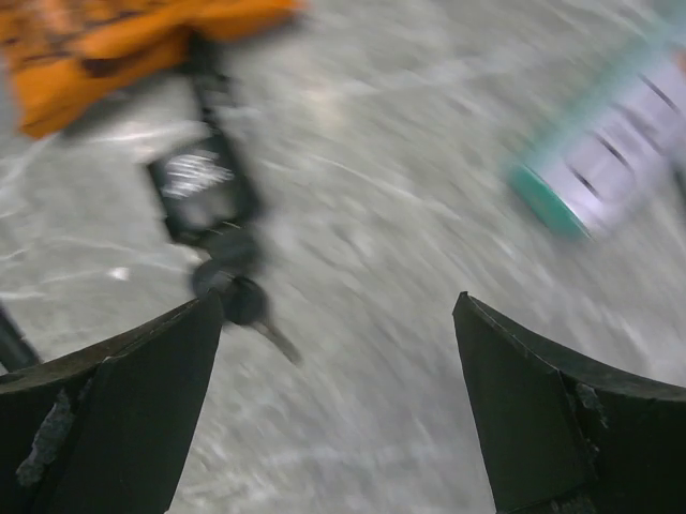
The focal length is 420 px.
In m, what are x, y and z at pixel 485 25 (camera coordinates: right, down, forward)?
(0.080, -0.137, 0.249)

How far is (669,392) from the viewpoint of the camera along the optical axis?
0.220 feet

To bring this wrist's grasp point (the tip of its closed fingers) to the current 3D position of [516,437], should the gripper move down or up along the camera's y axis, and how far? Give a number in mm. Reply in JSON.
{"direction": "down", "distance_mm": 23}

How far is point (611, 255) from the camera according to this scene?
0.261 meters

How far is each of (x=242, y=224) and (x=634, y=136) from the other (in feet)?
0.697

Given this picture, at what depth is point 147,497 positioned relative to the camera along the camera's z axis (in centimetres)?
9.8

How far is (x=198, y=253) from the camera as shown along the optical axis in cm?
25.7

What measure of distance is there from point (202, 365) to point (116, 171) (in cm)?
17.4

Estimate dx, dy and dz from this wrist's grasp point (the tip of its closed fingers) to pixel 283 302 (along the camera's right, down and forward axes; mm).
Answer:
(-36, 11, 110)

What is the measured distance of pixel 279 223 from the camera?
25.6 centimetres

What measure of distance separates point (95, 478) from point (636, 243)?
0.966 feet

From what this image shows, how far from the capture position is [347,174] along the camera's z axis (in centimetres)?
25.4

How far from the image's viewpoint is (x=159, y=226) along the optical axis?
255 mm

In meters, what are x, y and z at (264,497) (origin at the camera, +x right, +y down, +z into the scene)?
(-0.056, 0.156, 0.269)

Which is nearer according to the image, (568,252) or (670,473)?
(670,473)

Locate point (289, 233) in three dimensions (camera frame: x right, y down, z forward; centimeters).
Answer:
(-3.7, -1.3, 25.6)

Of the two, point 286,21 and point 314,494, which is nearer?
point 286,21

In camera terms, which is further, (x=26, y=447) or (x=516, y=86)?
(x=516, y=86)

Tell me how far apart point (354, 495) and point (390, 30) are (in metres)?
0.290

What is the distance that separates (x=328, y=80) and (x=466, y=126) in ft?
0.287

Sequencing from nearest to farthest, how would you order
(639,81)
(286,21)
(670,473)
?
(670,473), (639,81), (286,21)

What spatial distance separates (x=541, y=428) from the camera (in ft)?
0.268

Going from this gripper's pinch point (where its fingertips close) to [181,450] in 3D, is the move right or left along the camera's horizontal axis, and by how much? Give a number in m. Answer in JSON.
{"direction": "left", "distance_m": 0.042}

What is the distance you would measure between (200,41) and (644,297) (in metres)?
0.306

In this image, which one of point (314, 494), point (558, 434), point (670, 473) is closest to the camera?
point (670, 473)

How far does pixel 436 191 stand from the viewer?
0.256 metres

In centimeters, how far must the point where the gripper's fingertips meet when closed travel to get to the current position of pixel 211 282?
12.0
